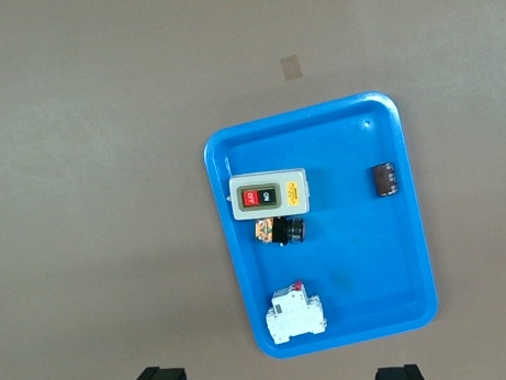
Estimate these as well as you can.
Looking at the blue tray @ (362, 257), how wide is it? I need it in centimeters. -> 26.1
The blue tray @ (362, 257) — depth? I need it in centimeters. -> 61.0
